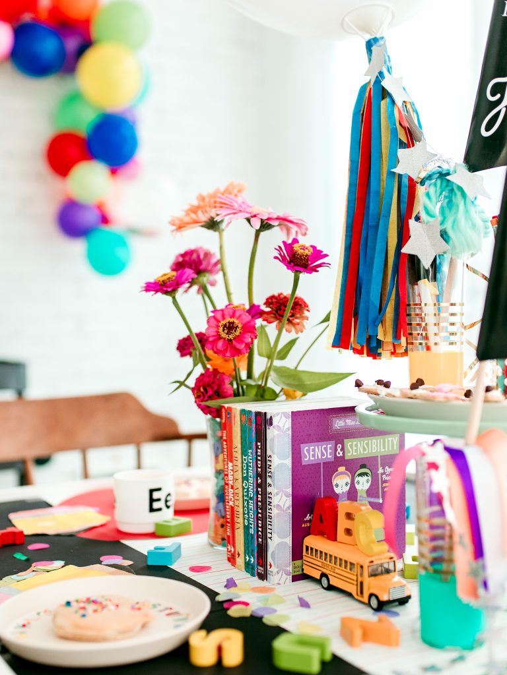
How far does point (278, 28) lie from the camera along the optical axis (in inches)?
37.5

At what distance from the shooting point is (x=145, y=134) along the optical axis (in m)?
2.88

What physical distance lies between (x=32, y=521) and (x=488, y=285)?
82 cm

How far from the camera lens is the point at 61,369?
2.71 m

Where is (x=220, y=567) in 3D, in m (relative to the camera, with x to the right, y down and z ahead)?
(-0.04, 0.29, 0.85)

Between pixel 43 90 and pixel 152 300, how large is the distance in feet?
3.05

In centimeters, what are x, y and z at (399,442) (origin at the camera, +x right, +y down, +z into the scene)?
(19, 14, 90)

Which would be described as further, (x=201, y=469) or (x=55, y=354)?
(x=55, y=354)

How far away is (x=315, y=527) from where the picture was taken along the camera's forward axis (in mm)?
801

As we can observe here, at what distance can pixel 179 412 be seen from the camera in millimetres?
2945

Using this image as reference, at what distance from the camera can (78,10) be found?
254 cm

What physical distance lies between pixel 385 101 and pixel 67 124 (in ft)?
6.60

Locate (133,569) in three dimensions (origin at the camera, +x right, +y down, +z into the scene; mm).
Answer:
(-150, 291, 845)

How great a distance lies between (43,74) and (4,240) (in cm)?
65

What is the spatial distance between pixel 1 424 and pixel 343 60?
68.7 inches

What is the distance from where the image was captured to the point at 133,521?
3.34ft

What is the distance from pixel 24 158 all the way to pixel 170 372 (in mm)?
1053

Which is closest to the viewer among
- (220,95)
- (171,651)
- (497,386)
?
(171,651)

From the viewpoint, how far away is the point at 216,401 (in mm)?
917

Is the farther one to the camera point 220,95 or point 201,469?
point 220,95

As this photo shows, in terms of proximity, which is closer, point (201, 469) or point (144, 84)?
point (201, 469)

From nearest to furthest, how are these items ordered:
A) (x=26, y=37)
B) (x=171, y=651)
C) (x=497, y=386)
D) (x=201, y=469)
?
(x=171, y=651) < (x=497, y=386) < (x=201, y=469) < (x=26, y=37)

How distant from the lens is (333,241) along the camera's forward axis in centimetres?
247
